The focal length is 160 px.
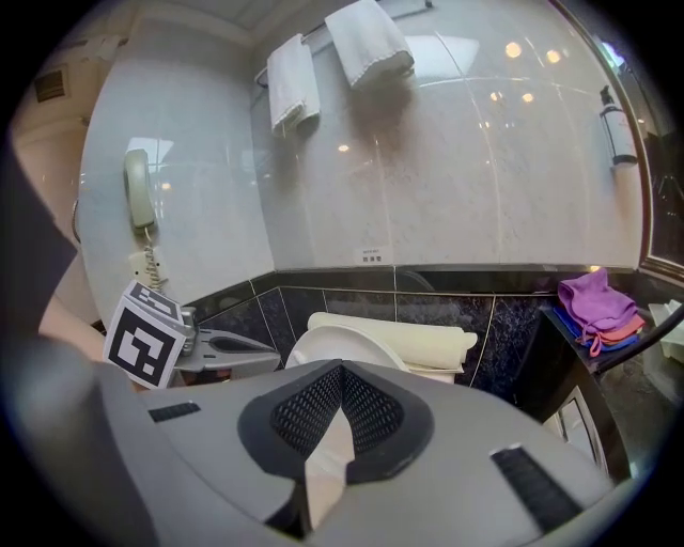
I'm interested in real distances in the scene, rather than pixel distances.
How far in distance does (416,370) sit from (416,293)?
0.172 meters

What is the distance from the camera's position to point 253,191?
20.07 inches

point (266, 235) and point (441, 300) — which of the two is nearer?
point (441, 300)

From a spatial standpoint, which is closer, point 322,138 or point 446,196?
point 446,196

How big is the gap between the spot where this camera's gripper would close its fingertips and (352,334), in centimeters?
16.0

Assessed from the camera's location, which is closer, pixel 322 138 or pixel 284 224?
pixel 322 138

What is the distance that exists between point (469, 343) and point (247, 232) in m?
0.711

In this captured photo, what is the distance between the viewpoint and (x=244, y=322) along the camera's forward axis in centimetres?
50.0

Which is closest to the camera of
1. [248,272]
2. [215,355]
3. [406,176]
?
[215,355]

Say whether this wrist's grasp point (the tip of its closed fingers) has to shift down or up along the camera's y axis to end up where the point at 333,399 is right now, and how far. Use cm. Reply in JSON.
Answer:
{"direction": "down", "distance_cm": 2.8}

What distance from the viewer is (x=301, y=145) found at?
1.237 ft

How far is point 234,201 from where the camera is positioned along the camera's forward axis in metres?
0.455

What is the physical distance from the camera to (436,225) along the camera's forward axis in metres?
0.295

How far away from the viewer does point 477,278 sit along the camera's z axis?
0.281m

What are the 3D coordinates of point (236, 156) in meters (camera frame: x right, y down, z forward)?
(-0.377, -0.439, 0.431)

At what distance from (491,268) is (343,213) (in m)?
0.358

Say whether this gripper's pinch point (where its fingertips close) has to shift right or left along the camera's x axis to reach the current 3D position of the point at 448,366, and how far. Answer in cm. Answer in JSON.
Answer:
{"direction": "right", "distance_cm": 22.3}

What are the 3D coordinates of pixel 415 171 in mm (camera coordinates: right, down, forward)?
(148, -221, 277)

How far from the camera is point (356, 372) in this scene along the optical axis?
0.094m

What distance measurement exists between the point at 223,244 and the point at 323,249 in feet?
1.058

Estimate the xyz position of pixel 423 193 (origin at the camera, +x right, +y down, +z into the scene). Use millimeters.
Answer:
(165, -175, 286)

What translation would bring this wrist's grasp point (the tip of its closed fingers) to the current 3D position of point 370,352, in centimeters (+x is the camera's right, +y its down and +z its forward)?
(5.2, 6.4, 13.8)

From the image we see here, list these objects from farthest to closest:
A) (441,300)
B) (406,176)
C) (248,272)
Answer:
(248,272)
(441,300)
(406,176)

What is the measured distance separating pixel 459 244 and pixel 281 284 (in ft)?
1.937

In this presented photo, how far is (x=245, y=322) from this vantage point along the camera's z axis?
1.657 ft

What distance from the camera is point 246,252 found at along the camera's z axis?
508 mm

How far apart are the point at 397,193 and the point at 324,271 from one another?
28.8cm
